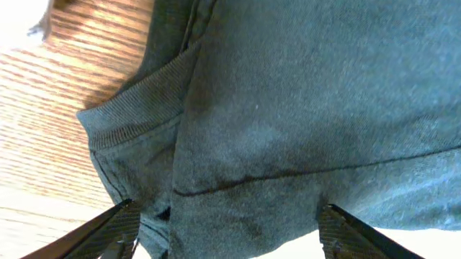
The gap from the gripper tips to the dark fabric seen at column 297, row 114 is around 5 cm.
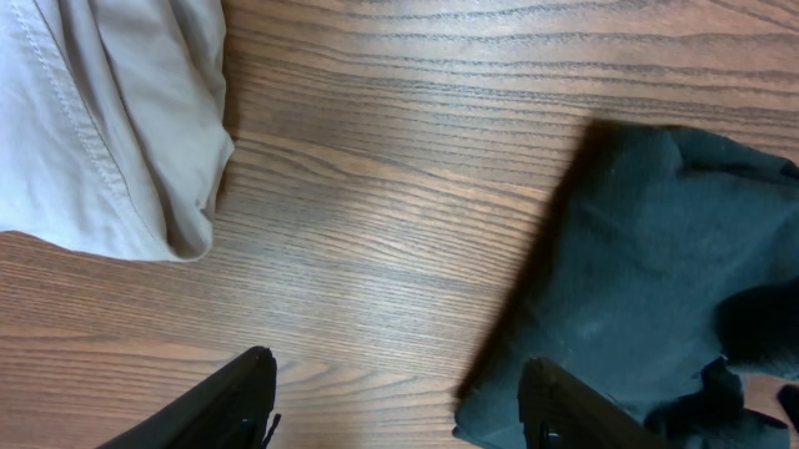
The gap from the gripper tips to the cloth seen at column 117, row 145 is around 17 cm.
